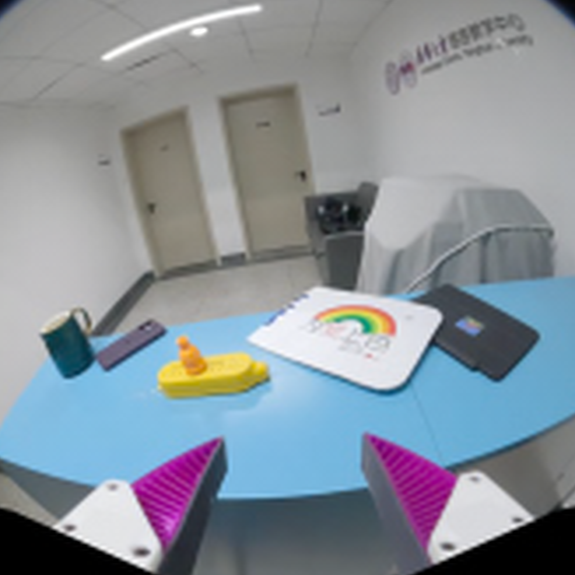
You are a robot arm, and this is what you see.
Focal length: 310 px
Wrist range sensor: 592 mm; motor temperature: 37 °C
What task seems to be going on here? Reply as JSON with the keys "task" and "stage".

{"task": "tabletop manipulation, exact goal unclear", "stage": "gripper open, nothing grasped yet"}

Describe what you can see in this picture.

An open gripper with magenta ribbed fingers faces a light blue table holding a teal mug, a dark flat phone-like object, a yellow object with an orange piece on top, a white board with a rainbow on it and a dark flat slab, in a white room with two closed doors.

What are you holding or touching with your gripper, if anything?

Nothing; the jaws are empty.

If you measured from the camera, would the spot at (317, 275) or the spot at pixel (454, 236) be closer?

spot at pixel (454, 236)

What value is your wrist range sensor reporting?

My wrist range sensor is reporting 592 mm.

